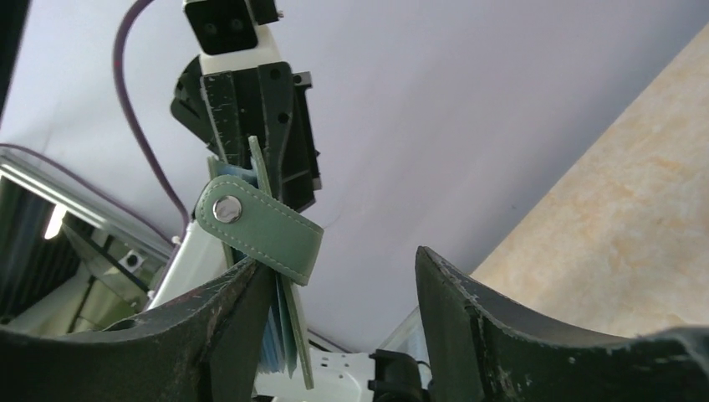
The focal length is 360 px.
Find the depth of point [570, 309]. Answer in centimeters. 45.0 centimetres
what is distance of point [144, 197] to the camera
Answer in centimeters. 75.6 centimetres
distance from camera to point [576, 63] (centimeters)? 59.2 centimetres
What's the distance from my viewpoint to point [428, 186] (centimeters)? 69.7 centimetres
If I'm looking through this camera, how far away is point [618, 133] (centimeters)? 54.6 centimetres
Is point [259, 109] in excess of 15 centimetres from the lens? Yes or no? yes
